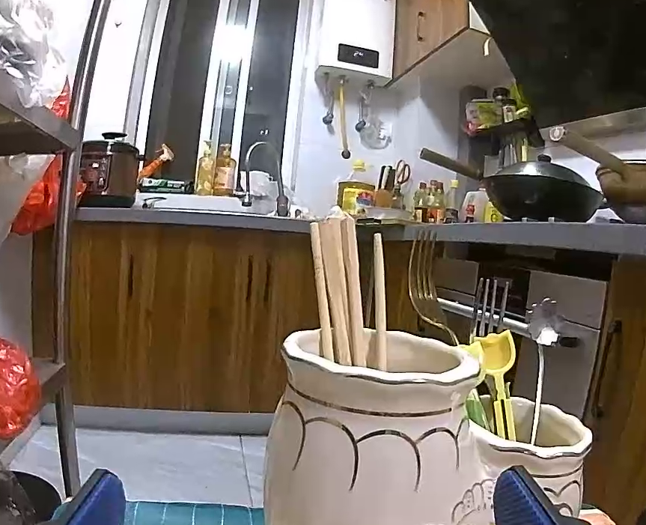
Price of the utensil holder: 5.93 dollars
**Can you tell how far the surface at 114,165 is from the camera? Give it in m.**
In camera coordinates, the surface at 114,165 has a depth of 1.5 metres.

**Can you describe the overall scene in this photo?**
This is a kitchen seen from low down, with a cream ceramic utensil holder in the foreground holding wooden sticks, forks and spoons. Behind it are wood-fronted cabinets with a grey countertop, where there are bottles, a tap, a cooker and pans. A metal shelf with plastic bags stands on the left, and there are dark windows at the back.

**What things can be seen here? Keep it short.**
Utensil holder, wooden sticks, forks, spoons, cabinets, bottles, scissors, tap, pans, water heater, shelf, plastic bags

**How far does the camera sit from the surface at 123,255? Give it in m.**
Measured from the camera, the surface at 123,255 is 1.5 metres away.

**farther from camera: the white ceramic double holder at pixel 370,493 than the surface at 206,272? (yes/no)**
no

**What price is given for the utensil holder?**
The utensil holder is priced at 5.93 dollars.

